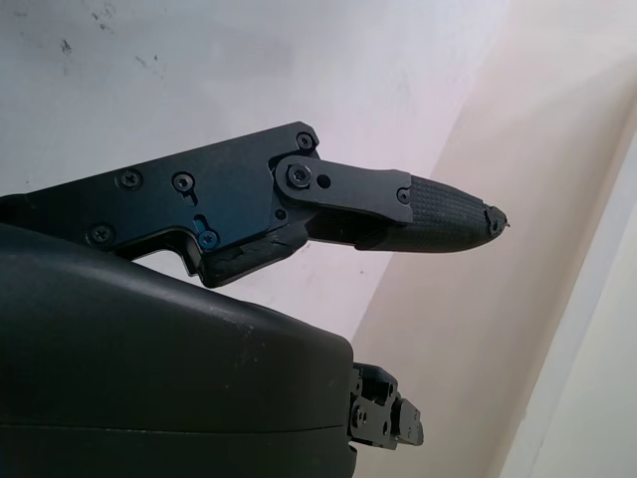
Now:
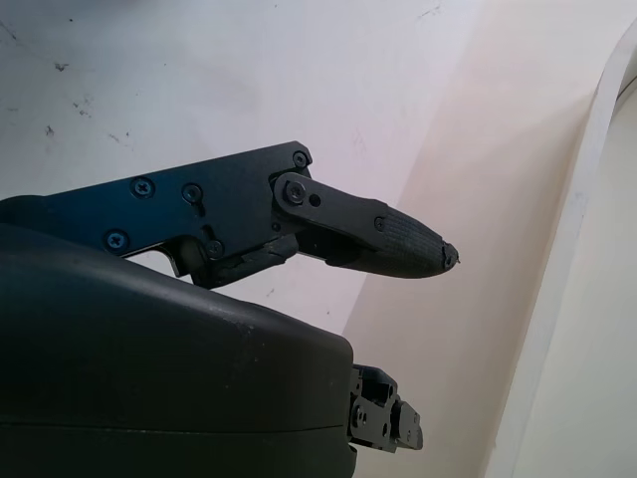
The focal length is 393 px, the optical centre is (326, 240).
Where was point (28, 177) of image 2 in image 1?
[43, 103]
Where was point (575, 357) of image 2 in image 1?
[620, 328]
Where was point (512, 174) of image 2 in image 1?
[566, 129]
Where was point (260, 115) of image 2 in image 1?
[302, 45]
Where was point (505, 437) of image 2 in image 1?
[536, 406]
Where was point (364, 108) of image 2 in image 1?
[413, 46]
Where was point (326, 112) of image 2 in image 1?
[373, 48]
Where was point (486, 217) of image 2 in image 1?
[533, 176]
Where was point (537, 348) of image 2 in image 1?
[579, 317]
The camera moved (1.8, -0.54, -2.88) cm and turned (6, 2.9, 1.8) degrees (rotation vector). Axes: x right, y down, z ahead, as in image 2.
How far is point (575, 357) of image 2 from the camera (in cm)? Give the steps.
Match in image 1: (620, 328)
Lens distortion: small
Corrected for the turn = (620, 328) rotated by (-6, -2.9, -1.8) degrees = (601, 359)
Shift in x = 601 - 575 = 26 px
Pixels from centre = 601 - 326 = 275 px
Depth = (focal length * move right - pixels from centre * move ahead) / shift = (393 * 1.8 - 275 * (-2.88)) / 26 = (707.4 - (-792)) / 26 = 1499.4 / 26 = 57.7 cm
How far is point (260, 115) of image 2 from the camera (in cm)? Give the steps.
Match in image 1: (302, 45)
Lens distortion: small
Corrected for the turn = (302, 45) rotated by (-6, -2.9, -1.8) degrees = (278, 94)
Shift in y = 94 - 115 = -21 px
Pixels from centre = 94 - 240 = -146 px
Depth = (focal length * move down - pixels from centre * move ahead) / shift = (393 * (-0.54) - (-146) * (-2.88)) / (-21) = (-212.22 - 420.48) / (-21) = -632.7 / (-21) = 30.1 cm
